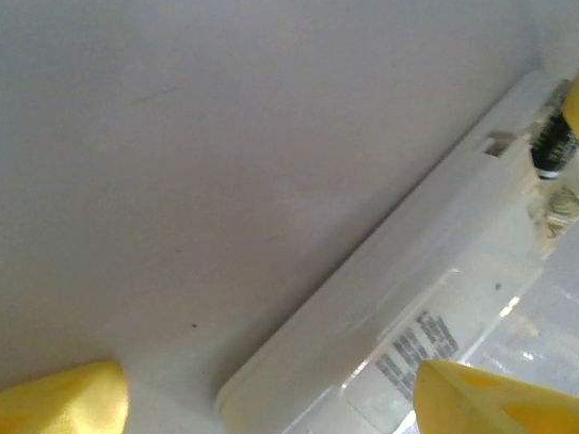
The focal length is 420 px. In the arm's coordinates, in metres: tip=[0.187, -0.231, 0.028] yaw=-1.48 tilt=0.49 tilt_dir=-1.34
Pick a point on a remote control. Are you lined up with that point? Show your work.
Remote control: at (419, 291)
Spot straight below the gripper: (267, 382)
Gap right in the picture: about 0.040 m
Gap up in the picture: about 0.013 m
Picture right, in the arm's axes = (cos(yaw), sin(yaw)) = (cos(-1.48), sin(-1.48)) = (0.091, -0.996)
Picture up, in the arm's axes = (-sin(yaw), cos(yaw)) = (0.996, 0.091)
Move = gap right * picture right + gap up * picture up = 0.040 * (0.091, -0.996) + 0.013 * (0.996, 0.091) = (0.017, -0.039) m
Goal = tip + move = (0.187, -0.231) + (0.017, -0.039) = (0.204, -0.270) m
Length of the move = sqrt(0.017^2 + (-0.039)^2) = 0.043 m
Lined up (within 0.02 m)? 0.043 >= 0.02, so no
